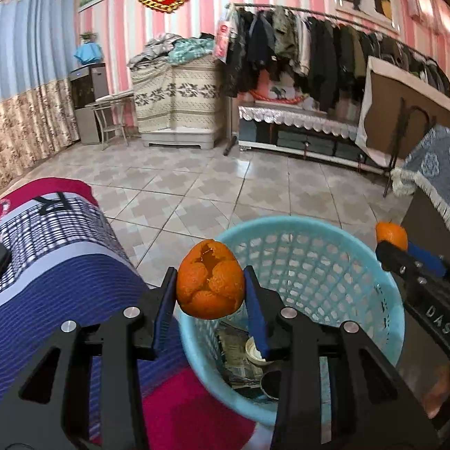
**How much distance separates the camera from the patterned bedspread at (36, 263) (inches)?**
~7.6 inches.

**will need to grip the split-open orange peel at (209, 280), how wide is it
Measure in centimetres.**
~3.3 centimetres.

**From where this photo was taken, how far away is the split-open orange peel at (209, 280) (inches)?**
~3.9 inches.

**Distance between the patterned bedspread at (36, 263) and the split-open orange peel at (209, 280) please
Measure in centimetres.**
~23.2 centimetres.

